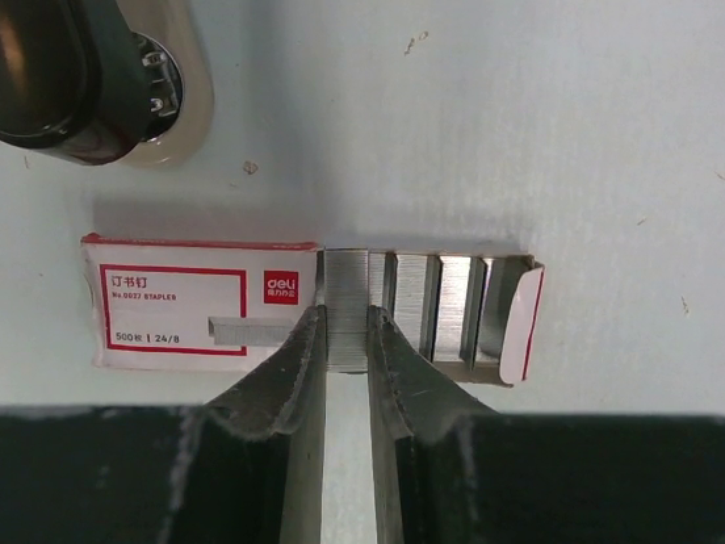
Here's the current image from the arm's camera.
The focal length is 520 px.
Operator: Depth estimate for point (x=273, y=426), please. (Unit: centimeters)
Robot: 6.9 cm
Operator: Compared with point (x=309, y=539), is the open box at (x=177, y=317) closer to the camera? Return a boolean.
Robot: False
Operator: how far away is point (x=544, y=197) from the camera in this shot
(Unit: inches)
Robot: 5.9 in
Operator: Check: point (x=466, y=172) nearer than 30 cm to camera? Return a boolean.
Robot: True
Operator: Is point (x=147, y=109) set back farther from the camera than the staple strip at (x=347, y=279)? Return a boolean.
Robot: False
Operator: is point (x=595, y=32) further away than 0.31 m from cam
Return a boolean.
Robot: False
